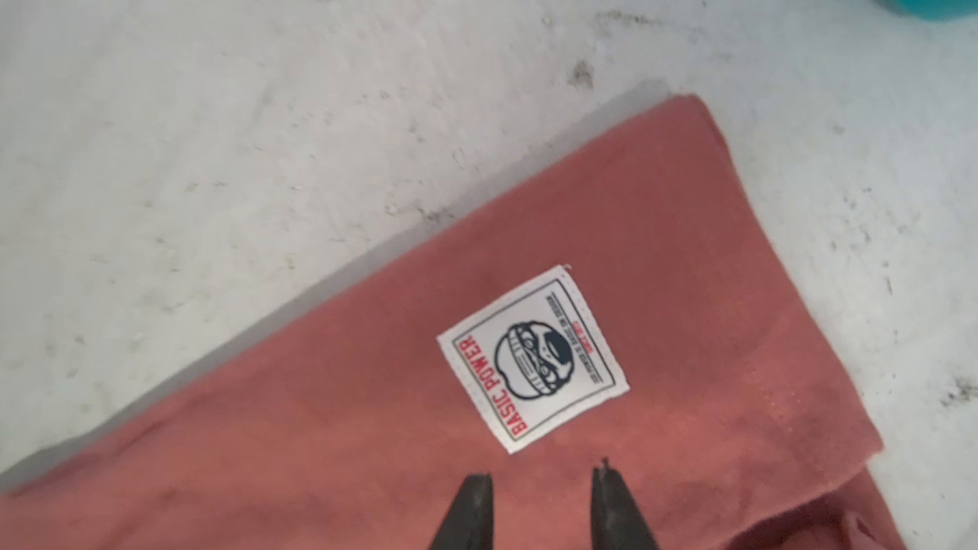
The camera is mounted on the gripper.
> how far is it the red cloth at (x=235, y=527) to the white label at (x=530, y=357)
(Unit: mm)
Close to 100mm.
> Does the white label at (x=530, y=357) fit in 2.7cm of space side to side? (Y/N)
N.
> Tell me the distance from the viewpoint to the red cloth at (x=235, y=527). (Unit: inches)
5.4in or so.
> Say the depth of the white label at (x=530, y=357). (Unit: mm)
140mm from the camera.
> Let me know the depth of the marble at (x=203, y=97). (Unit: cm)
That's 14.4cm.
